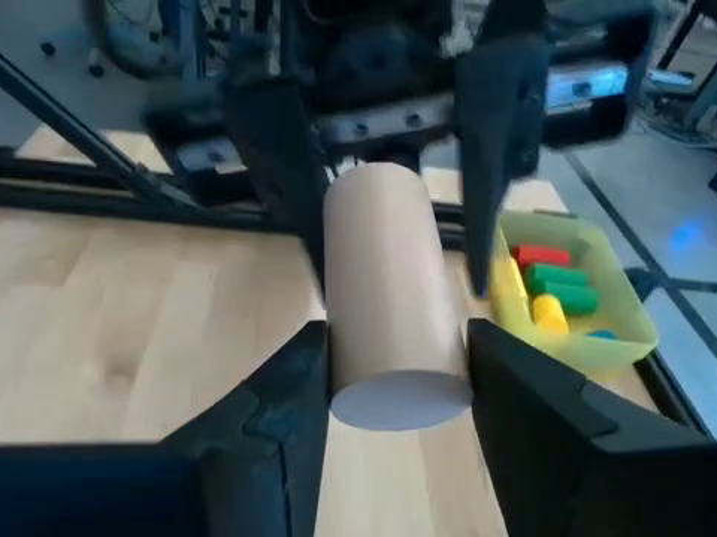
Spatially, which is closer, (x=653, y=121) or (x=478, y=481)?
(x=478, y=481)

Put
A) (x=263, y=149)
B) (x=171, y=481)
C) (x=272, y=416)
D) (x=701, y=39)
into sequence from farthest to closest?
1. (x=701, y=39)
2. (x=263, y=149)
3. (x=272, y=416)
4. (x=171, y=481)

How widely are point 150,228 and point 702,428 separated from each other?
1.896 feet

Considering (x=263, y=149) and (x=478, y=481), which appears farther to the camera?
(x=478, y=481)

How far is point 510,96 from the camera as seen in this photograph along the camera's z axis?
5.92 inches

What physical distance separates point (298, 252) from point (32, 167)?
0.332 m

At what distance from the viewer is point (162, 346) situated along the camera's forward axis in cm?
42.1

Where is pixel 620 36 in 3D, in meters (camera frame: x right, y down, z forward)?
(0.088, -0.078, 0.163)

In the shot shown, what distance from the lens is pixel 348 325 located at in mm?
98

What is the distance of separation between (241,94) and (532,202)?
2.052 feet

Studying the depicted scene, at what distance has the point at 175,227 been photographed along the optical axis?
1.766ft

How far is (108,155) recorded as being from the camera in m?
0.487

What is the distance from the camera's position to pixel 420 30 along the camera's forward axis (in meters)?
0.168

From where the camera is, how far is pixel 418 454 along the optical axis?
1.281 ft

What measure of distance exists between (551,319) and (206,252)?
36.2 centimetres

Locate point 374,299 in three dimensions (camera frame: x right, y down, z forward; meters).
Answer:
(0.003, 0.006, 0.099)

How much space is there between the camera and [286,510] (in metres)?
0.065

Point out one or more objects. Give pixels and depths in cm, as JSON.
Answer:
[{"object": "plain wooden cylinder", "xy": [381, 291], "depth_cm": 10.0}]
